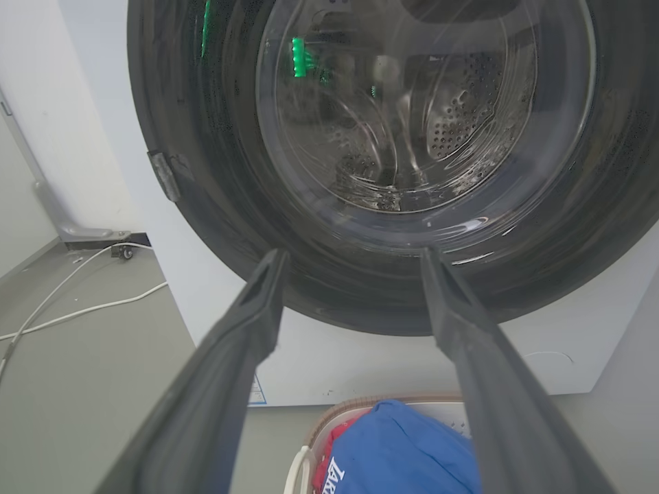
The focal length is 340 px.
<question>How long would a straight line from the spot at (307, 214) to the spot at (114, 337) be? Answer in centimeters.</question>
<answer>About 69.3 centimeters.</answer>
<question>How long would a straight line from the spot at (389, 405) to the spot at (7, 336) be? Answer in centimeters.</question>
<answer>About 97.3 centimeters.</answer>
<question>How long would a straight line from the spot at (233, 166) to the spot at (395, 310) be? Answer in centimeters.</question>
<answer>About 23.1 centimeters.</answer>
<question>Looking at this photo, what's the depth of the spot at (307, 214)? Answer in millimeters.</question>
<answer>About 371 millimeters.</answer>
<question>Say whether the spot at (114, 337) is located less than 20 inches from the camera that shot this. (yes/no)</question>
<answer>No.</answer>
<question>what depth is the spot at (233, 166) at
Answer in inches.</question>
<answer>About 12.9 inches.</answer>
